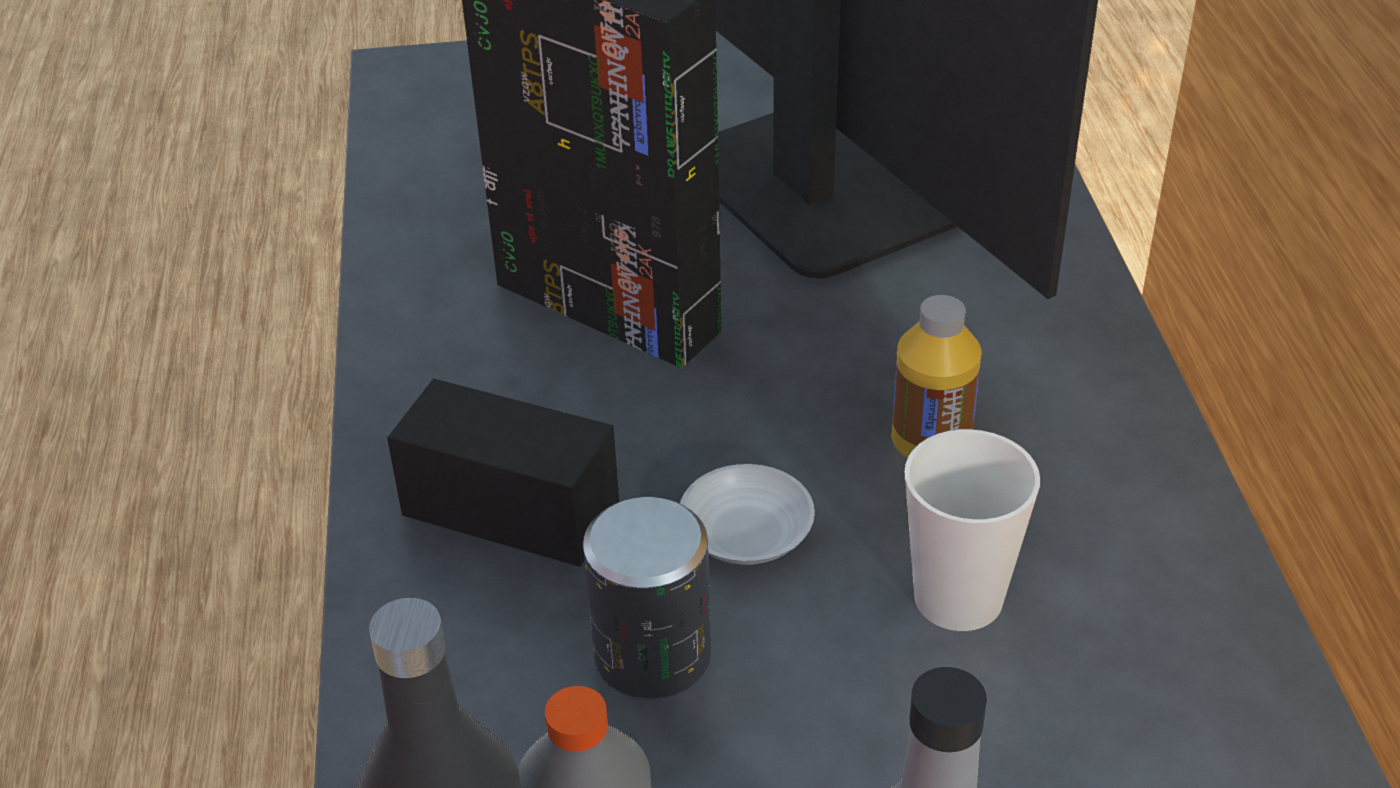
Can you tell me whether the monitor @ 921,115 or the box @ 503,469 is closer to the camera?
The box.
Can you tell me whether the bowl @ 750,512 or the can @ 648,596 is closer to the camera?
The can.
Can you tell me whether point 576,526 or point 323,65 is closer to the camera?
Point 576,526.
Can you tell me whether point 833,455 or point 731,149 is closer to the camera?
Point 833,455.
